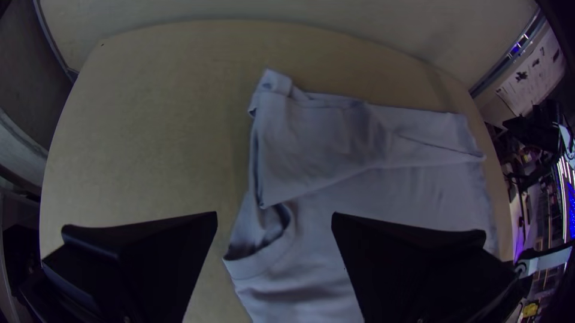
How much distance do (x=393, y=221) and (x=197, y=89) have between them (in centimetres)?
32.1

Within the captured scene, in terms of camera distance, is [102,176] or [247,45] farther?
[247,45]

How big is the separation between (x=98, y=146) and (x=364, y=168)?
351mm

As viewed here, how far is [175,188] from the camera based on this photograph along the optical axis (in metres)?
0.203

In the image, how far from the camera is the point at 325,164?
22.7 cm

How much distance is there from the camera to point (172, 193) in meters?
0.201

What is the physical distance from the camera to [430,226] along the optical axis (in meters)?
0.246

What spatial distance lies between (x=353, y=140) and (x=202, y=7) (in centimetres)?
38.2

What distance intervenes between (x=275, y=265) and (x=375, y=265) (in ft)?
0.471

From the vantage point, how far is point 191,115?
0.241 m

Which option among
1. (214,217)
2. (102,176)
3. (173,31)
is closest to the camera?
(214,217)

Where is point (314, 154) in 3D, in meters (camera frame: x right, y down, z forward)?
(0.043, -0.011, 0.225)

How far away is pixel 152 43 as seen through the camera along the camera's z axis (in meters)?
0.284

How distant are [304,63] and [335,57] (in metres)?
0.081

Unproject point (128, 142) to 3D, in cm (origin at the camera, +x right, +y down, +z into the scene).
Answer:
(-18.2, -2.7, 21.1)

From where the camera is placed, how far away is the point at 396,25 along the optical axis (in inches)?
14.45

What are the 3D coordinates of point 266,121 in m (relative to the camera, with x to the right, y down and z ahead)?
(-0.008, -0.045, 0.212)

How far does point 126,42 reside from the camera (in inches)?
10.98

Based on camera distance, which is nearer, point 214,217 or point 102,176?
point 214,217

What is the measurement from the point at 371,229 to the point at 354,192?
0.183m

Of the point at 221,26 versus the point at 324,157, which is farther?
the point at 221,26

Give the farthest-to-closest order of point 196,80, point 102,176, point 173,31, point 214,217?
point 173,31 > point 196,80 > point 102,176 > point 214,217

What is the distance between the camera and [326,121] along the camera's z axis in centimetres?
24.1
